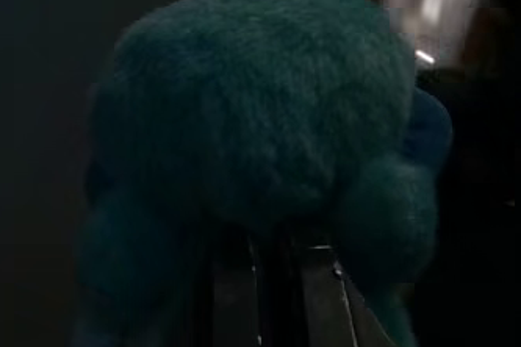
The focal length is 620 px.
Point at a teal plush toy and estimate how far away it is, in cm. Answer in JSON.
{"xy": [257, 107], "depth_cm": 10.5}
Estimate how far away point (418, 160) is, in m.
0.12
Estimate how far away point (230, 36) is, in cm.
11.4
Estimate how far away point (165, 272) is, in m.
0.12
